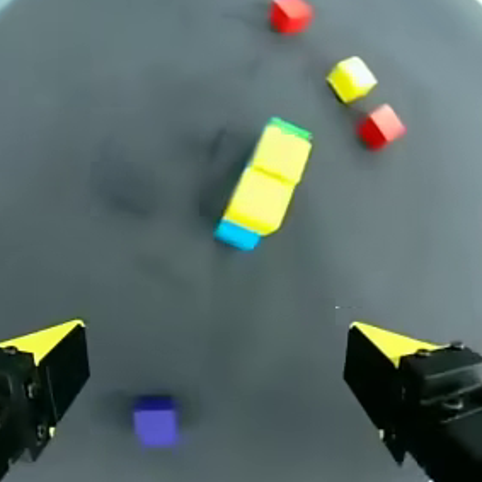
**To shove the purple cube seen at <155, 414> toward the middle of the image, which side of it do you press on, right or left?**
Left.

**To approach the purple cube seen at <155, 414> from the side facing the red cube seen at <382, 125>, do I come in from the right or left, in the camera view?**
Right.

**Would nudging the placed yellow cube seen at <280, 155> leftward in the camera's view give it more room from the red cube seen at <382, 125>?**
Yes.

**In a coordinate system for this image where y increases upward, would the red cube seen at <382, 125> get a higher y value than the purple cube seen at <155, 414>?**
Yes.

